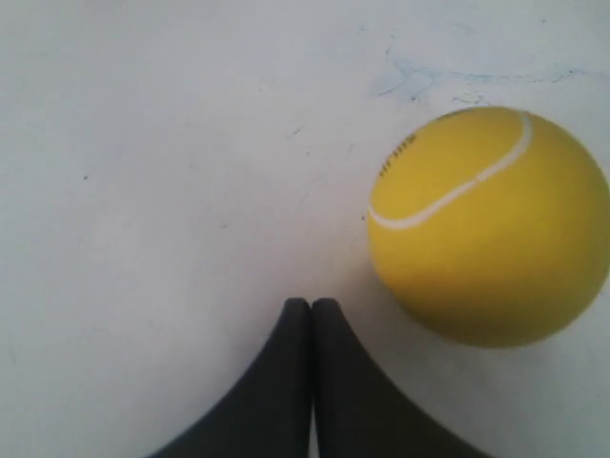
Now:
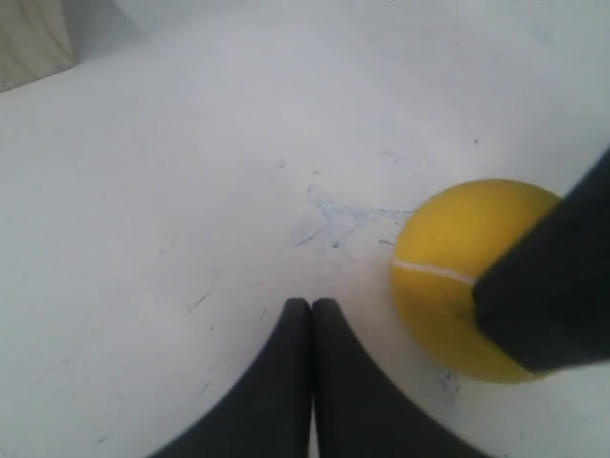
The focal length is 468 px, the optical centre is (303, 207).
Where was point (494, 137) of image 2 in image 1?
[560, 19]
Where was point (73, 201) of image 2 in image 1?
[182, 45]
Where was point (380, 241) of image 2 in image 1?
[454, 98]
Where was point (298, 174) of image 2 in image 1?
[377, 37]
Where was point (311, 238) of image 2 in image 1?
[391, 90]
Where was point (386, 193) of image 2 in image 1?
[459, 58]
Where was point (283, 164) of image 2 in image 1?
[363, 28]
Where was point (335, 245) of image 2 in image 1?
[413, 98]
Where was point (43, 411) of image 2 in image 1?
[177, 200]
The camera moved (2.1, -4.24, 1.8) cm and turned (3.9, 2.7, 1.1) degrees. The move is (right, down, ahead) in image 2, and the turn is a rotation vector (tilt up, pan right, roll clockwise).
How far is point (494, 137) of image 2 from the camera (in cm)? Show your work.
In image 1: (560, 19)
Lens distortion: small
Without the rotation = (560, 19) rotated by (-3.9, -2.7, -1.1) degrees = (523, 55)
Disparity in y = 55 - 137 = -82 px
Pixels from centre = 55 - 207 = -152 px
Depth = (focal length * move down - pixels from centre * move ahead) / disparity = (468 * (-4.24) - (-152) * 1.8) / (-82) = (-1984.32 - (-273.6)) / (-82) = -1710.72 / (-82) = 20.9 cm
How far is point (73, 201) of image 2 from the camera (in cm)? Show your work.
In image 1: (182, 45)
Lens distortion: small
Without the rotation = (182, 45) rotated by (-3.9, -2.7, -1.1) degrees = (158, 81)
Disparity in y = 81 - 201 = -120 px
Pixels from centre = 81 - 207 = -126 px
Depth = (focal length * move down - pixels from centre * move ahead) / disparity = (468 * (-4.24) - (-126) * 1.8) / (-120) = (-1984.32 - (-226.8)) / (-120) = -1757.52 / (-120) = 14.6 cm
